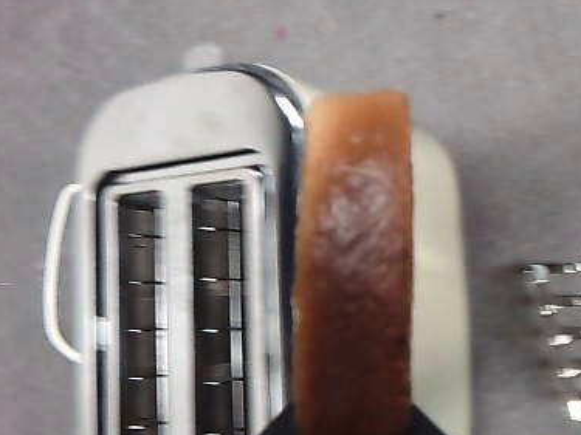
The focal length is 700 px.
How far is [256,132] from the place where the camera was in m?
0.316

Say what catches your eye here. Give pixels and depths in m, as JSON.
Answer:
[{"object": "toaster", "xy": [177, 318], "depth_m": 0.343}]

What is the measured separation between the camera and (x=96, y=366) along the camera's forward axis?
374 millimetres

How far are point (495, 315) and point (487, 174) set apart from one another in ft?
0.293

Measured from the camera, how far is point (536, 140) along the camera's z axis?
0.421 meters

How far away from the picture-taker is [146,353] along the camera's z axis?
0.383 meters

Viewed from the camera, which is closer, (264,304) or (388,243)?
(388,243)

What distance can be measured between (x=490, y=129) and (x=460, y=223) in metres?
0.065

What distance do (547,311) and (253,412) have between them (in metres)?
0.199

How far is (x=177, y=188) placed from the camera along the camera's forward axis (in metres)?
0.349

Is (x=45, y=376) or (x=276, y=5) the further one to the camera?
(x=45, y=376)

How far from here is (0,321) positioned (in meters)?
0.754

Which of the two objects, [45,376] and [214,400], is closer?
[214,400]

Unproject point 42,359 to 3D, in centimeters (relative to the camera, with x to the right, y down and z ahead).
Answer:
(-24.2, 14.1, 70.9)

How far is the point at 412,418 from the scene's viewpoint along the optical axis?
0.105 metres

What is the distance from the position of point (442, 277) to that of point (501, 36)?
161 millimetres

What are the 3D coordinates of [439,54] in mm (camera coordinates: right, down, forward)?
(98, -108, 465)

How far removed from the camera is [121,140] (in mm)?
371
